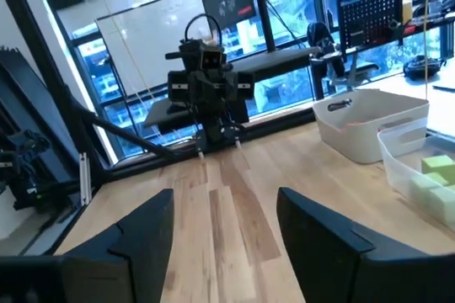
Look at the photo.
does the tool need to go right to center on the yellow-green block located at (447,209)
Yes
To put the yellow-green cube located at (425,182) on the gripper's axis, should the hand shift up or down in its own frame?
Down
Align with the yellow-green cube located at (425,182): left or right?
Right
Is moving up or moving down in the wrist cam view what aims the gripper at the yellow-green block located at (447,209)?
Down
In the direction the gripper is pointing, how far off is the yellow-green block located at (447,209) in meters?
0.168 meters
